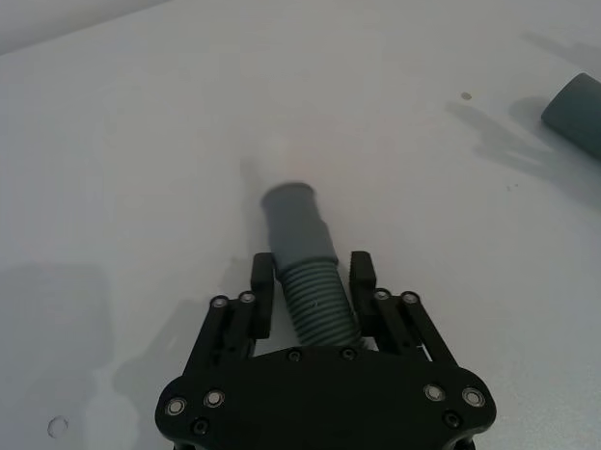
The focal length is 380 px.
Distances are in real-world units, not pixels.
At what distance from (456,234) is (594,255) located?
0.229 ft

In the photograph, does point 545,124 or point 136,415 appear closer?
point 136,415

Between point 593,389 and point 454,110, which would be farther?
point 454,110

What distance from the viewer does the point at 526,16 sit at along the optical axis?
265mm

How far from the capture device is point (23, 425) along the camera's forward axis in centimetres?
15.8

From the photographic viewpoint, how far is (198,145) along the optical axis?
0.748 feet

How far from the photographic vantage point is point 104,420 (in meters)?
0.159

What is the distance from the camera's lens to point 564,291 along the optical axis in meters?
0.175

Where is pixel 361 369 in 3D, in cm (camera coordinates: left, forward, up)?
(-1.8, 11.0, -4.2)

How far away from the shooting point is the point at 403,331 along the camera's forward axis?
0.443ft

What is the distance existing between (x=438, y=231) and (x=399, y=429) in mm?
109

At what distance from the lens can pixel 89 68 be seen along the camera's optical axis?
0.264 meters

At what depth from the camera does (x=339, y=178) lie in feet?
0.648

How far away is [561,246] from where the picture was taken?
18.6 cm

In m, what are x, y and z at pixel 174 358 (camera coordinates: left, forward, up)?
(0.058, 0.173, -0.061)

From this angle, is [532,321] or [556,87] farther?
[556,87]

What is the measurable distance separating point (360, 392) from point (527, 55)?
9.93 inches

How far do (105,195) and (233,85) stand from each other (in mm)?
106

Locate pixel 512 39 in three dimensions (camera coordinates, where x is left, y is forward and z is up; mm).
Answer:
(-143, 253, 125)

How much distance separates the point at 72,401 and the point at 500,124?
25.9 centimetres

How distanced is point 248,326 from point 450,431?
75mm
